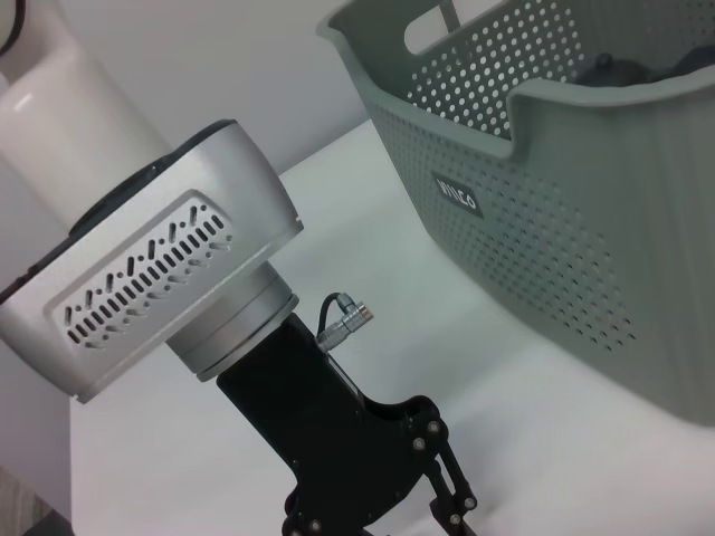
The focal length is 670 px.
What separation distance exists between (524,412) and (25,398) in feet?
2.310

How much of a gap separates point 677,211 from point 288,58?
0.635 meters

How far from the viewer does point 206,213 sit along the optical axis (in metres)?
0.239

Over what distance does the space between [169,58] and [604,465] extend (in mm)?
626

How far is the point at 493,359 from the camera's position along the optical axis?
434mm

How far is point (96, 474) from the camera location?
52.7 centimetres

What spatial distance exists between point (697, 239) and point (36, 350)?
0.798 ft

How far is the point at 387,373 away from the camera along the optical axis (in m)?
0.468

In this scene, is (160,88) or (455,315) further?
(160,88)

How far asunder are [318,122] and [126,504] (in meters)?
0.522

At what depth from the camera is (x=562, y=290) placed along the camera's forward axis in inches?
13.89

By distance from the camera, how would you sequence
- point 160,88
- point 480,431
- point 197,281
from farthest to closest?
point 160,88 > point 480,431 > point 197,281

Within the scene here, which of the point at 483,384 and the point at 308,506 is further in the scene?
the point at 483,384

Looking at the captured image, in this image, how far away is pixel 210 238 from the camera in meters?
0.241

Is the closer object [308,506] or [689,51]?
[308,506]

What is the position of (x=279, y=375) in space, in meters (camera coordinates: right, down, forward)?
(-0.035, 0.043, 0.278)

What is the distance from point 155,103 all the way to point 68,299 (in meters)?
0.582

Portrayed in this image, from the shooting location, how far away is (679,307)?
28.1cm

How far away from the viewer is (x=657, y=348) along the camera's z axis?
31.0cm

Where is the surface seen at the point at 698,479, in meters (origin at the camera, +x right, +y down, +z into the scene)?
(0.155, 0.097, 0.317)

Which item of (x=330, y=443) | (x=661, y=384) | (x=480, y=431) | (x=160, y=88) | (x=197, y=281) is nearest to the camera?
(x=197, y=281)

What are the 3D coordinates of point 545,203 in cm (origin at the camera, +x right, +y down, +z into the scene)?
(8.3, -3.1, 31.2)

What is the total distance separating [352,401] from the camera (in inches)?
11.23
